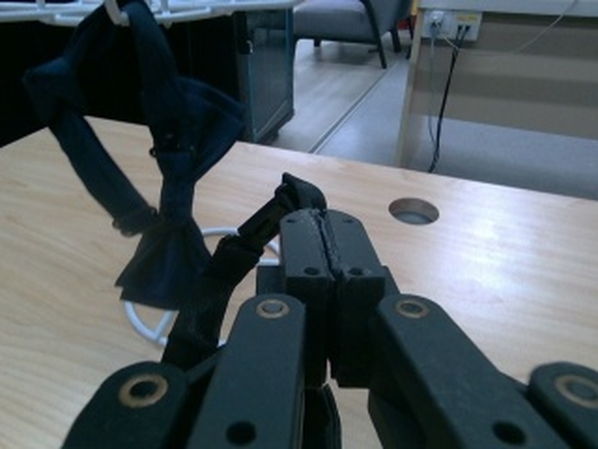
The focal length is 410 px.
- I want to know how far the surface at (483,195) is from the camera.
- 43.9 centimetres
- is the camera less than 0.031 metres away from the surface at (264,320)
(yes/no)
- no
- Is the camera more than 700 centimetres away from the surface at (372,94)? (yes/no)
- no
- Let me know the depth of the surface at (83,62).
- 15.4 centimetres
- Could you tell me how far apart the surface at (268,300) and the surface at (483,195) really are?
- 42.0 centimetres
